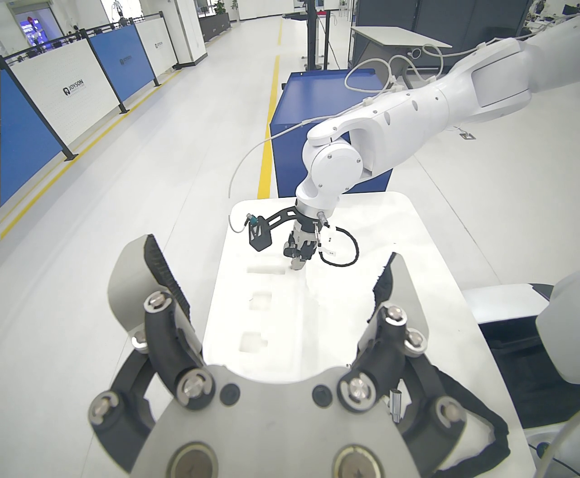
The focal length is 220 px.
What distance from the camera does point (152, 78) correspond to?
13.596 feet

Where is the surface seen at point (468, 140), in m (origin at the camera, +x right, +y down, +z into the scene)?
(1.882, -1.010, 2.018)

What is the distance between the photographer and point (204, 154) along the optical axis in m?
2.279

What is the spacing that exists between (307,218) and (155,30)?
618.2 cm

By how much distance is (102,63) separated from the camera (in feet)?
9.768

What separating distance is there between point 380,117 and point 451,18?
4553 millimetres

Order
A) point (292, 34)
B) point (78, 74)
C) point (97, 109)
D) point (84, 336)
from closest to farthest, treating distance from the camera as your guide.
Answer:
point (84, 336) → point (78, 74) → point (97, 109) → point (292, 34)

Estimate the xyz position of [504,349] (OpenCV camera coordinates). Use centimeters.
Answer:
(75.5, 35.4, 65.7)

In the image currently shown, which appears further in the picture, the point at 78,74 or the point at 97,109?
the point at 97,109

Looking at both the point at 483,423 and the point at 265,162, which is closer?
the point at 483,423

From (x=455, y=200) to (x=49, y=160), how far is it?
4154mm

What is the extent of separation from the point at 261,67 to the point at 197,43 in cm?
218.6

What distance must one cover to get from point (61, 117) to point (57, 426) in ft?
10.953

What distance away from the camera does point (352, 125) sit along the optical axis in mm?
302

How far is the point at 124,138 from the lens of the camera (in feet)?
9.140

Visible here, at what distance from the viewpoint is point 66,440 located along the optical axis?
2.664 feet

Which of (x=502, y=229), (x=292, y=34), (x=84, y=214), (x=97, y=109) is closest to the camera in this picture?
(x=502, y=229)

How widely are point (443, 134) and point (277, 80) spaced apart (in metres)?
2.751

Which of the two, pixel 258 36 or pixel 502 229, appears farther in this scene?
pixel 258 36

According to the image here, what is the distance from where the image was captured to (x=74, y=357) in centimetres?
105.3

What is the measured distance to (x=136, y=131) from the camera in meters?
2.882

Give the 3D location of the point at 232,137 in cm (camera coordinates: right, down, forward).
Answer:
(-50.6, -119.3, 243.8)

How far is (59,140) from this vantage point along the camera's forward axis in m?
2.450
